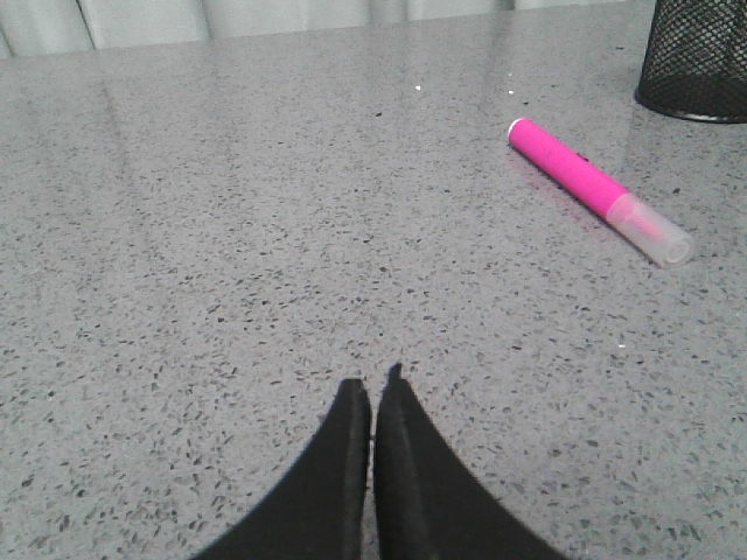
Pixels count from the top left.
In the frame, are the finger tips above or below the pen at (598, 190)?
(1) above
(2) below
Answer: 2
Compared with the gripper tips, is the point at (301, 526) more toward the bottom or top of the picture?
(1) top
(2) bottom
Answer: 2
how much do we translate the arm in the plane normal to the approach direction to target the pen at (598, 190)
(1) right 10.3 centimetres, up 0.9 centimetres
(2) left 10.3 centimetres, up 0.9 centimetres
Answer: 1
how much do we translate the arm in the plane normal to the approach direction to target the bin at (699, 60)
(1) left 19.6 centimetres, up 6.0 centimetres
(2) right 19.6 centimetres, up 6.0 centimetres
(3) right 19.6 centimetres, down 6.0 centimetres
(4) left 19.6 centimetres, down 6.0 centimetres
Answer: 2
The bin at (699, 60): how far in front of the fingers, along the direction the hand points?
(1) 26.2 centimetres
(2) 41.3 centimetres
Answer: 1
